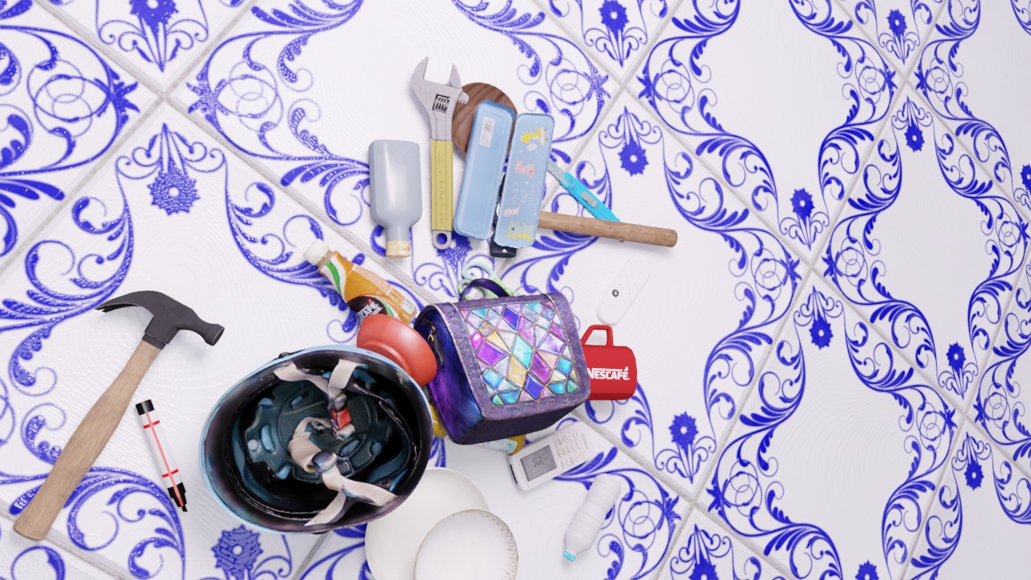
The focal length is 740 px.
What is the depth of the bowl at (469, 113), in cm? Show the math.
Edges: (452, 142), (506, 95)
Actual size ≈ 10.8 cm
Apparent size = √((506 - 452)² + (142 - 95)²) = 72 px
Depth = focal length × actual size / apparent size = 740 × 10.8 / 72 = 111.0 cm
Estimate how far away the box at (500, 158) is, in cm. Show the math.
Edges: (526, 113), (499, 246)
Actual size ≈ 19.7 cm
Apparent size = √((526 - 499)² + (246 - 113)²) = 136 px
Depth = focal length × actual size / apparent size = 740 × 19.7 / 136 = 107.2 cm
